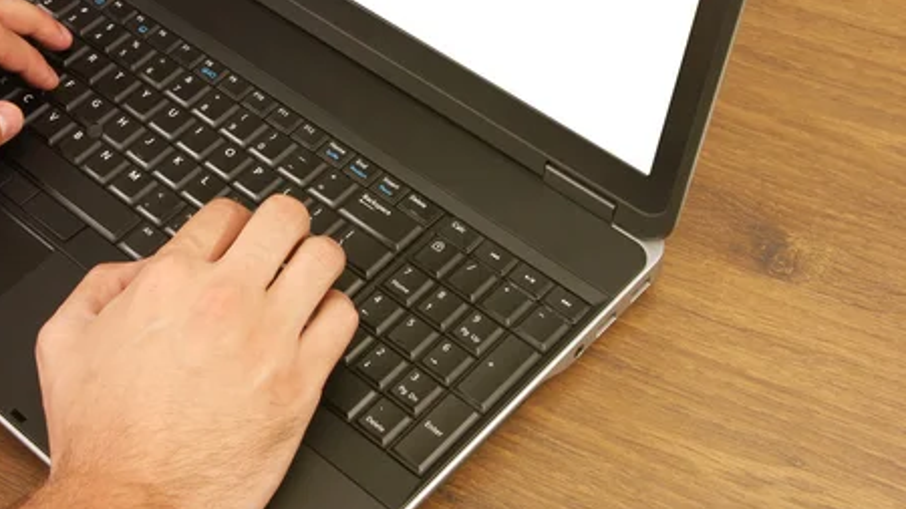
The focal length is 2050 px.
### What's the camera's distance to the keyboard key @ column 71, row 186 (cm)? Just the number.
97.4

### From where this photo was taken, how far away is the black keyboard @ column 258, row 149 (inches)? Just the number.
38.4

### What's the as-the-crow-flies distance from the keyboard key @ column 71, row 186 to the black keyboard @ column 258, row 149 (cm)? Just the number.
9.1

